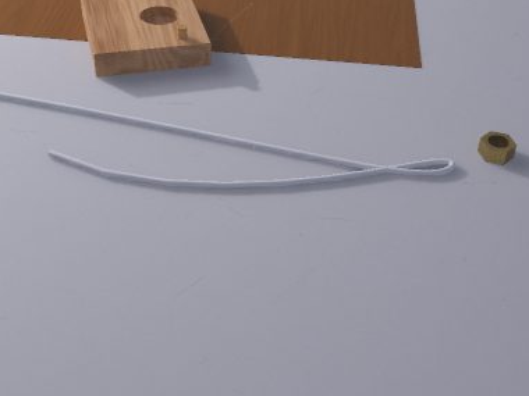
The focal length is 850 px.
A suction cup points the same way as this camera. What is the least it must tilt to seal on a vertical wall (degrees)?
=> 40 degrees.
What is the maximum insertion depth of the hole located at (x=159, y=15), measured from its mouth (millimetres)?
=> 6 mm.
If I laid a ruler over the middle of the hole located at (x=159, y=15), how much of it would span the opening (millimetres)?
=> 23 mm.
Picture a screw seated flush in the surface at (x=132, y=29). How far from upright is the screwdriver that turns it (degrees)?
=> 0 degrees.
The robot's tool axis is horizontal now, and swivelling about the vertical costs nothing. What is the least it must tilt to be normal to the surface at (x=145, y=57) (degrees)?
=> 1 degree.
